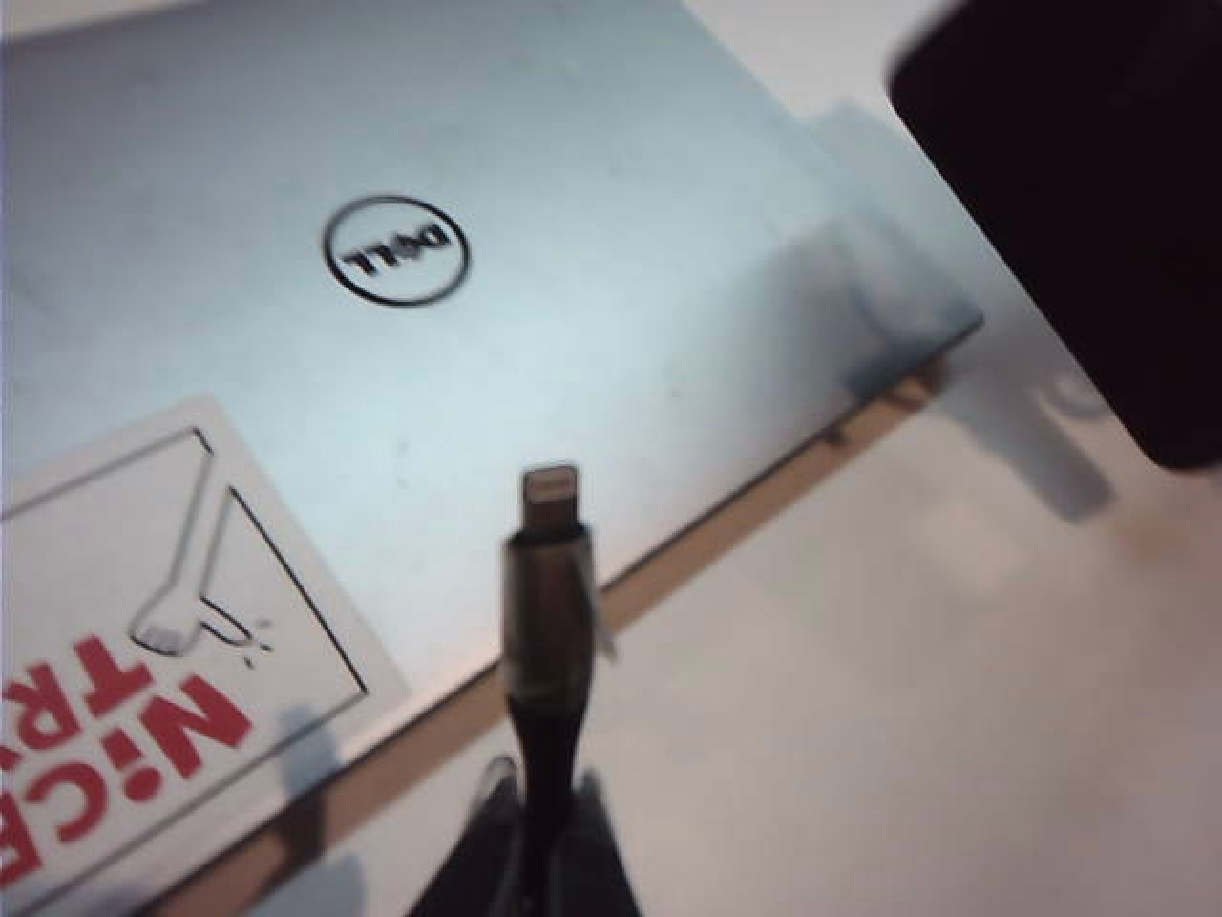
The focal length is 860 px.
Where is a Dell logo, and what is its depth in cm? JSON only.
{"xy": [392, 247], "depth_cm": 24.7}
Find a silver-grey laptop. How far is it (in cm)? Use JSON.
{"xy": [451, 243], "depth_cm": 25.4}
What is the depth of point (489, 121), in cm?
28.1
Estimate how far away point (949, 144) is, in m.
0.269
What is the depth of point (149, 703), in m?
0.177
